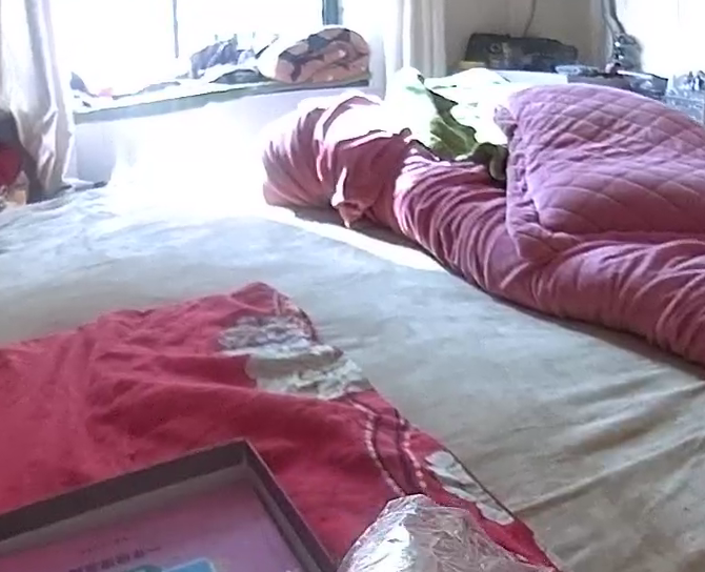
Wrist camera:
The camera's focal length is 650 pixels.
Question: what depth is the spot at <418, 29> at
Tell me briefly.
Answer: About 2.99 meters.

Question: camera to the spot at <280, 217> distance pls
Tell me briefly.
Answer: It's about 1.21 meters away.

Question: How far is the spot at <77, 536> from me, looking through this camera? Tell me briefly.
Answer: That's 0.38 meters.

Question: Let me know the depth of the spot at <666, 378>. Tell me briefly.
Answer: Around 0.55 meters.

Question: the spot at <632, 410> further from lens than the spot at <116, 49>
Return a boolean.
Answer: false

